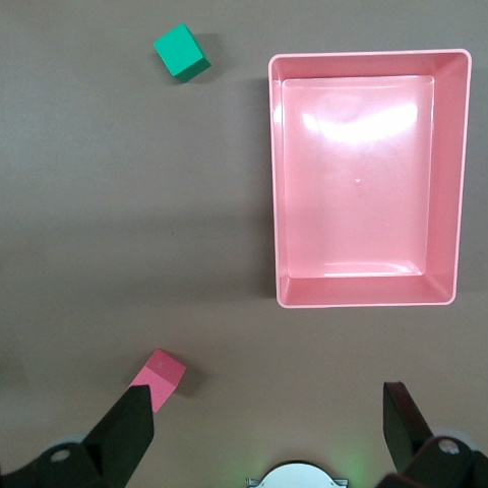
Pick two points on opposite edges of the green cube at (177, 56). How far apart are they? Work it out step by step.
Physical span ≈ 5.1 cm
Edge pixels: (165, 65), (197, 44)
Apparent span = √((197 − 165)² + (65 − 44)²) = 38 px
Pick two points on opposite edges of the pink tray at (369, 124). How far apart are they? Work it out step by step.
Physical span ≈ 32.4 cm
Edge pixels: (369, 53), (375, 304)
Apparent span = √((375 − 369)² + (304 − 53)²) = 251 px
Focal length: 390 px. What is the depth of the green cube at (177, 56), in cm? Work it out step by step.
Distance = focal length × physical span / apparent span = 390 × 5.1 / 38 = 52.3 cm
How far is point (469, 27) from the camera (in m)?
0.540
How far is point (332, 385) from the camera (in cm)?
67.6
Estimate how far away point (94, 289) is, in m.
0.641
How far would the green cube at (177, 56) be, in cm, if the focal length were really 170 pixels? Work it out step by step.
Distance = focal length × physical span / apparent span = 170 × 5.1 / 38 = 22.8 cm
